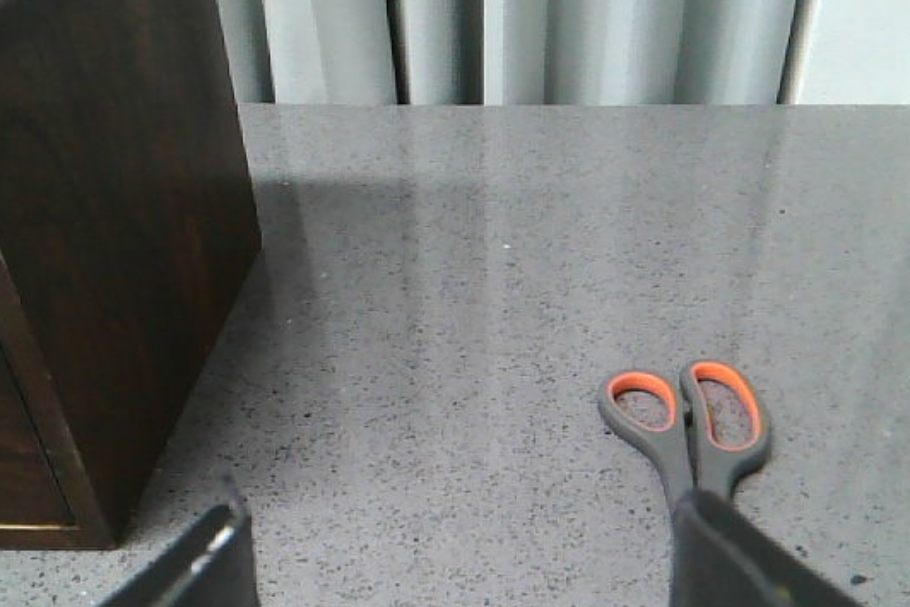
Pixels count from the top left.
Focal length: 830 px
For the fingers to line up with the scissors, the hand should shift 10.4 centimetres to the right.
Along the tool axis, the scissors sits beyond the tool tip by 23.1 centimetres.
